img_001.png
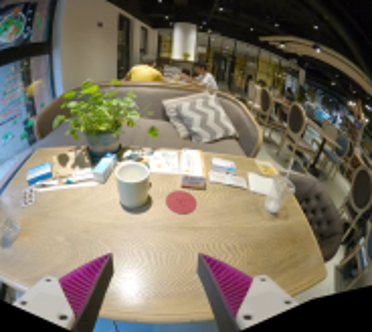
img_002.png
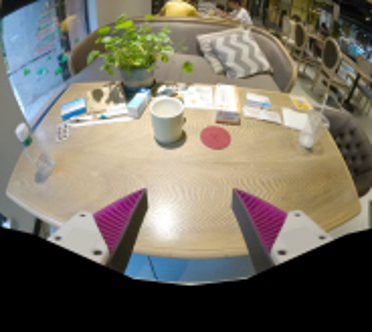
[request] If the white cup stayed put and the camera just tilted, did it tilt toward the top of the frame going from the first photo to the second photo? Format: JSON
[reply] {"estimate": "no"}
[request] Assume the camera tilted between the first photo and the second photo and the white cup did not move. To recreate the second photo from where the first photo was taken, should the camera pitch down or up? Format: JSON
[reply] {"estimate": "down"}
